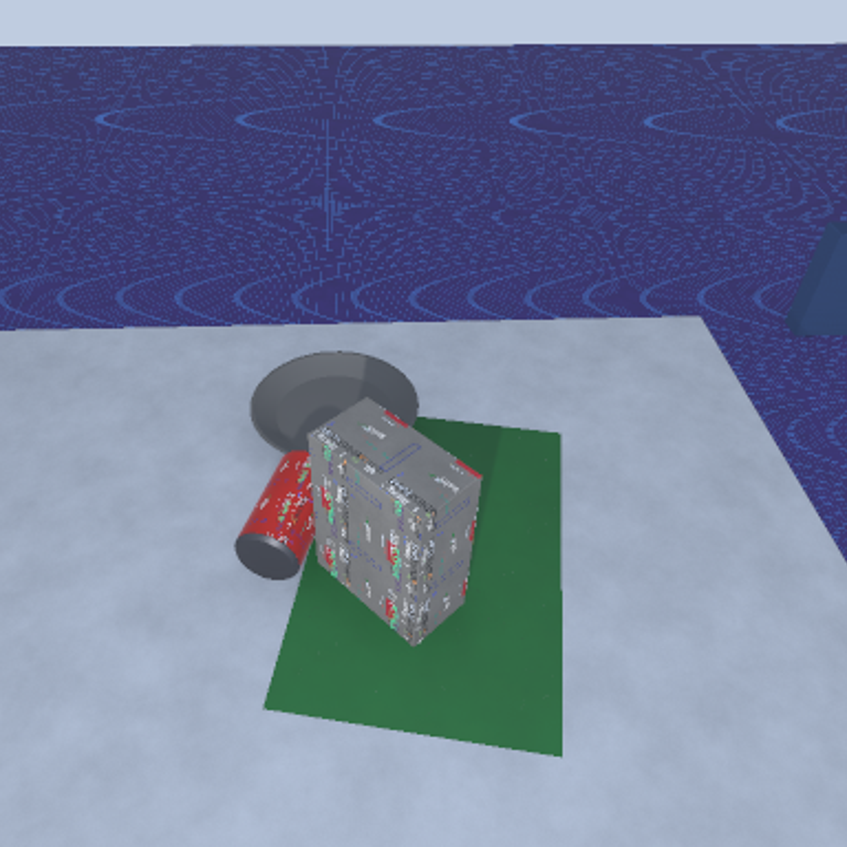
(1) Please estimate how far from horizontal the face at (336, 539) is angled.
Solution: 90°
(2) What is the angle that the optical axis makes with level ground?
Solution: 43°
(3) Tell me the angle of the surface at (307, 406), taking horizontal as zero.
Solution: 0°
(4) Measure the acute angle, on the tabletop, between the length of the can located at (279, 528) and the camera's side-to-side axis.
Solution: 75°
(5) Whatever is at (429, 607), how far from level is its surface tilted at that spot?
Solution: 90°
